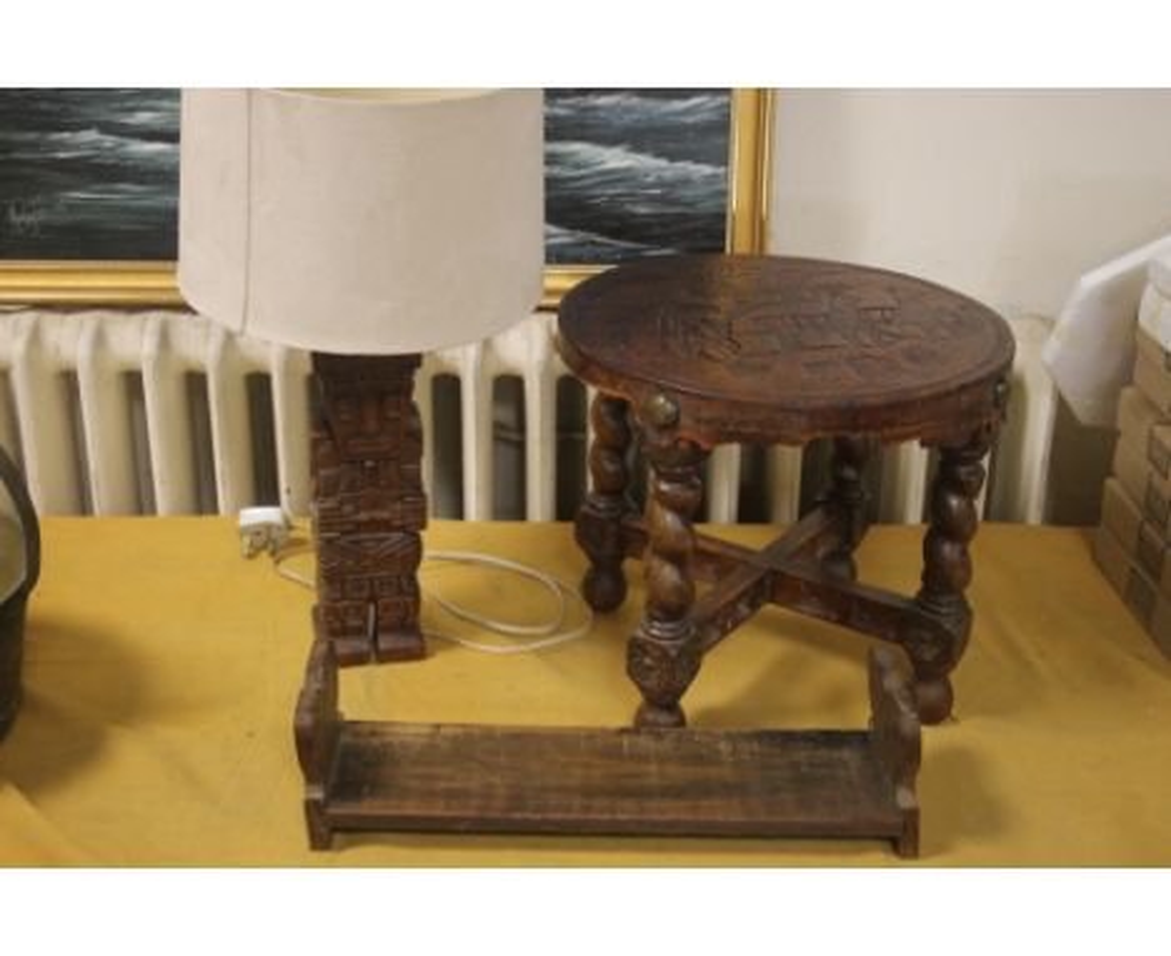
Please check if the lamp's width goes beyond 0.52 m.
no
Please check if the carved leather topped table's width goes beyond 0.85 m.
no
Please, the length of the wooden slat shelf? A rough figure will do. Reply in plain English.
About 0.6 m.
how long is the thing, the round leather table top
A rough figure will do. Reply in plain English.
Maybe 0.5 m.
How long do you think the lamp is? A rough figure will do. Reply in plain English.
Roughly 0.5 m at its longest.
